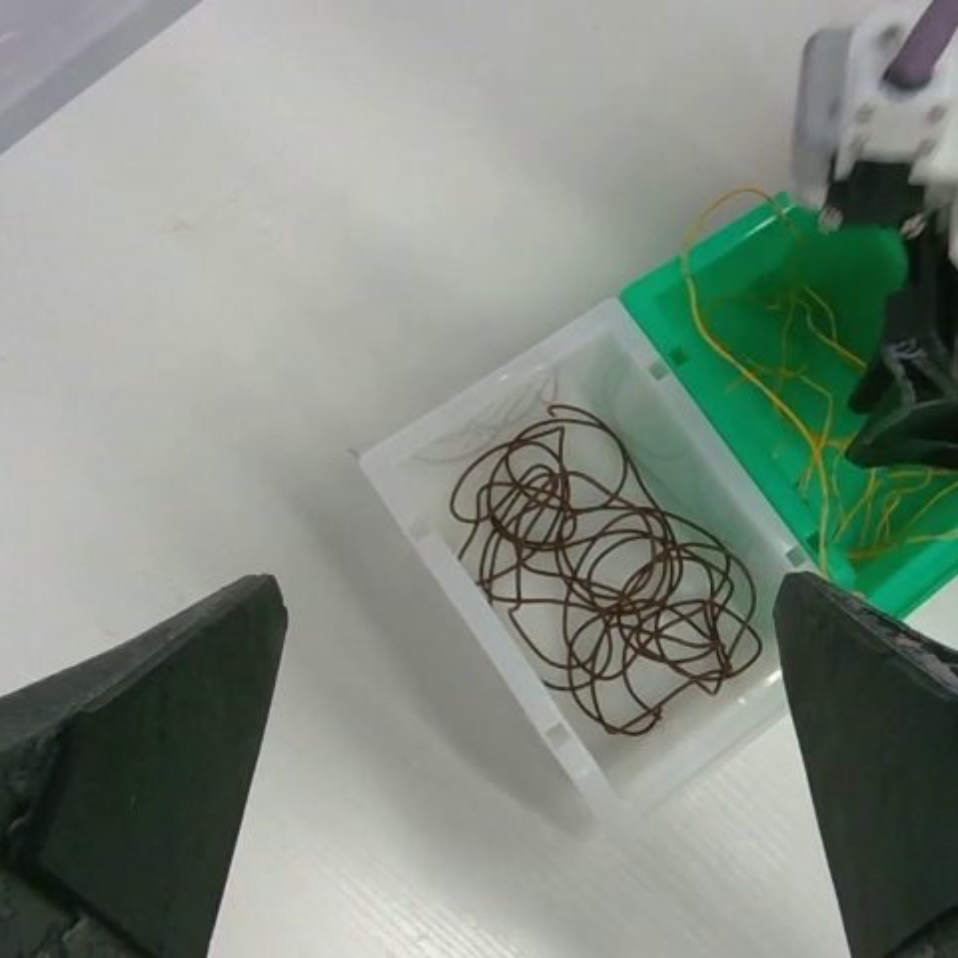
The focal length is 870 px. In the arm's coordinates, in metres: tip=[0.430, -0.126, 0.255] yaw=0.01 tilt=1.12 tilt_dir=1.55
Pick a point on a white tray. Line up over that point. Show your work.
White tray: pixel (597, 370)
Going straight down, the gripper lands at: (503, 643)
Gap right in the picture ≈ 0.041 m
Gap up in the picture ≈ 0.117 m
Picture right, in the arm's axes = (cos(yaw), sin(yaw)) = (cos(0.01), sin(0.01)) = (1.000, 0.010)
Picture up, in the arm's axes = (-sin(yaw), cos(yaw)) = (-0.010, 1.000)
Move = gap right · picture right + gap up · picture up = 0.041 · (1.000, 0.010) + 0.117 · (-0.010, 1.000) = (0.040, 0.117) m
New position = tip + move = (0.430, -0.126) + (0.040, 0.117) = (0.470, -0.009) m
Distance to move = √(0.040² + 0.117²) = 0.124 m
Lined up already (within 0.02 m)? 0.124 ≥ 0.02, so no
